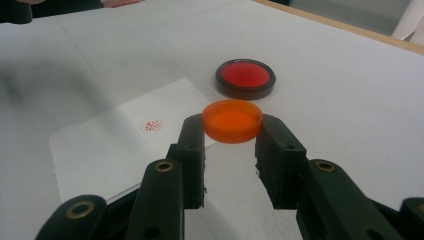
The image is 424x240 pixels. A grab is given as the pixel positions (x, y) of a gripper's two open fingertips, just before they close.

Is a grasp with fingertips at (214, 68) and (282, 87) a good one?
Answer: Yes

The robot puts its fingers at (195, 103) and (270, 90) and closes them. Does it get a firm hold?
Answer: No

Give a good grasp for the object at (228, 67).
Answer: [[207, 76], [283, 85]]

